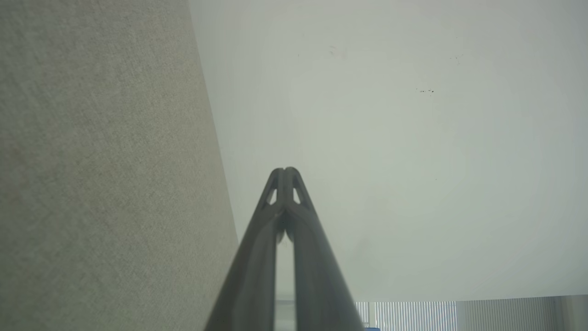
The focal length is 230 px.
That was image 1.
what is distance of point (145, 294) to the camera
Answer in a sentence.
Point (145, 294) sits 20.5 cm from the camera.
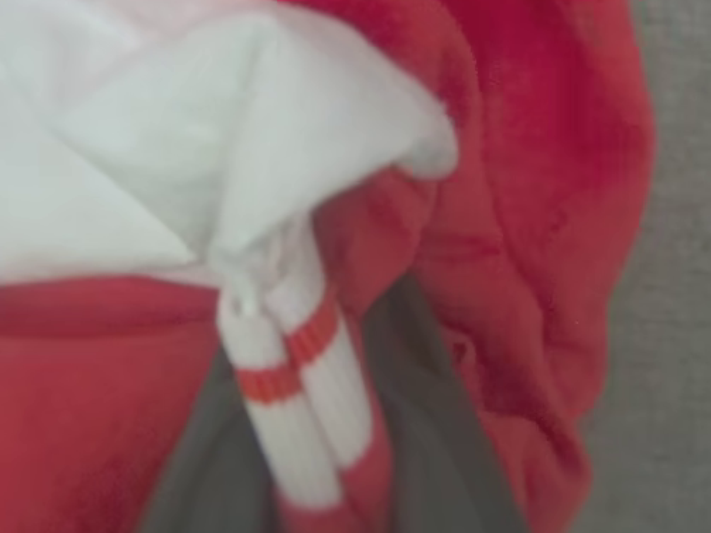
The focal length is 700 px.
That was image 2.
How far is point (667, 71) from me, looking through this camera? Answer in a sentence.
From the lens, point (667, 71) is about 10.3 cm away.
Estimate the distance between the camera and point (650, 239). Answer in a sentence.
The camera is separated from point (650, 239) by 10.4 cm.
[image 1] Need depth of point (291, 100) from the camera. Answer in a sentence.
The camera depth at point (291, 100) is 55.7 cm.
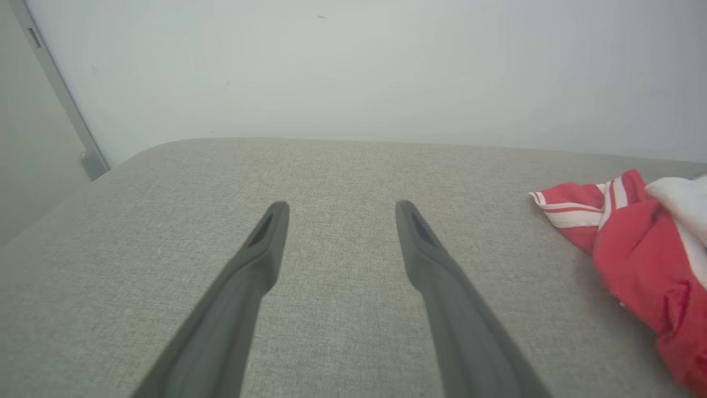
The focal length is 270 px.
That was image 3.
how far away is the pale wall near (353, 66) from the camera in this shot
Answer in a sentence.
The image puts the pale wall near (353, 66) at a depth of 52.2 cm.
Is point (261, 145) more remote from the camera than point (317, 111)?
No.
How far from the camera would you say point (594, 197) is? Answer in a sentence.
Point (594, 197) has a depth from the camera of 25.8 cm.
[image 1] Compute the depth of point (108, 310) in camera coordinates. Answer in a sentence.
Looking through the camera, point (108, 310) is about 16.6 cm away.
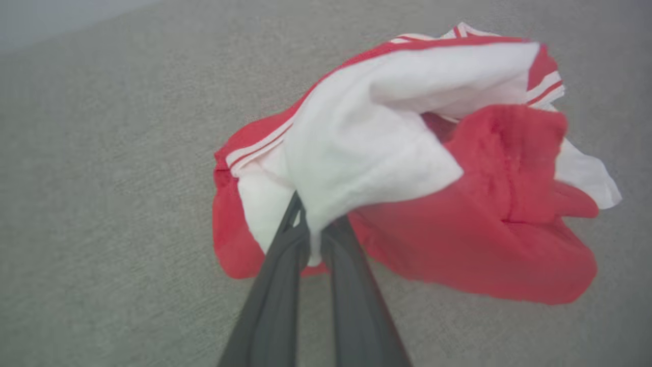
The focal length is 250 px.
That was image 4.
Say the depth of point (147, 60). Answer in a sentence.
The camera's distance to point (147, 60) comes out to 20.7 cm.
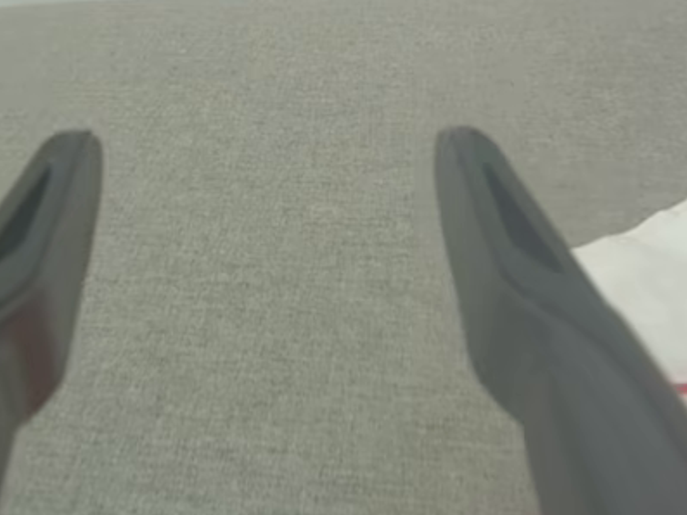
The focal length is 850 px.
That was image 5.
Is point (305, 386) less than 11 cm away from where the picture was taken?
No.
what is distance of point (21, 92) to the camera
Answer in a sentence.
In this image, the depth of point (21, 92) is roughly 38.4 cm.
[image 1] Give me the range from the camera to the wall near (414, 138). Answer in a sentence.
Seen from the camera, the wall near (414, 138) lies at a depth of 57.4 cm.
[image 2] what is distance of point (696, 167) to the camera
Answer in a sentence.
The camera's distance to point (696, 167) comes out to 10.3 cm.
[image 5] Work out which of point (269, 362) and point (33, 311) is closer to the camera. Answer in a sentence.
Of point (269, 362) and point (33, 311), nearest the camera position is point (33, 311).
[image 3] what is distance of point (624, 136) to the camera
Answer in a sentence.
From the lens, point (624, 136) is about 54.0 cm away.
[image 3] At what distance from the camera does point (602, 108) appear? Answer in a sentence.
Point (602, 108) sits 51.4 cm from the camera.
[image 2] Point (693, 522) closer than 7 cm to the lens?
No.
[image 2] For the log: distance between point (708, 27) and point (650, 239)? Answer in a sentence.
The 3D distance between point (708, 27) and point (650, 239) comes to 3.4 cm.
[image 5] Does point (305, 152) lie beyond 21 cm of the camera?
Yes.
